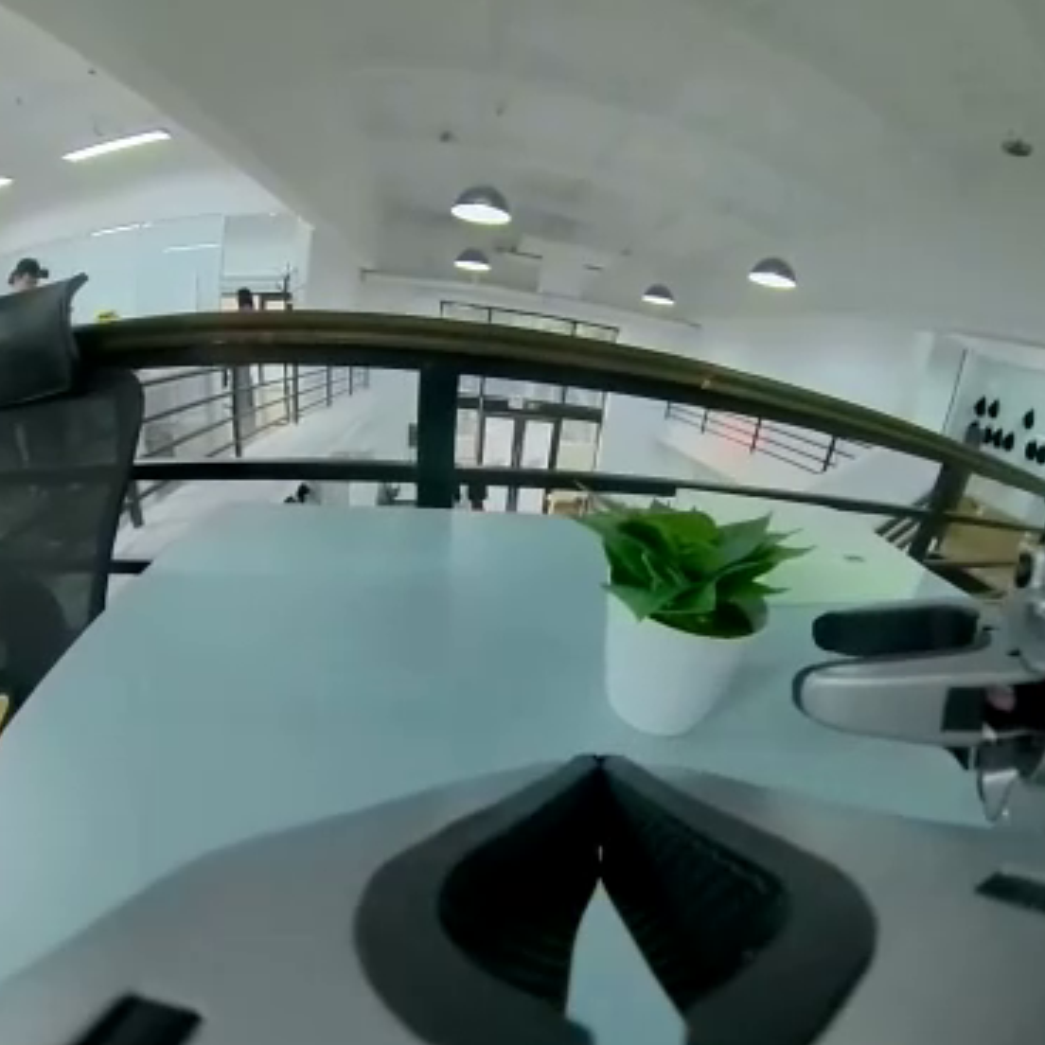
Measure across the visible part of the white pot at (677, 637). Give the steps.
Physical size ≈ 7.9 cm
Edge pixels: (603, 656), (725, 693)
Size in pixels = sqrt((725 - 603)^2 + (693 - 656)^2) = 127 px
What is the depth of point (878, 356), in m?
4.03
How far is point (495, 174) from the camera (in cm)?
398.8
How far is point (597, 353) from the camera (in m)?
0.62
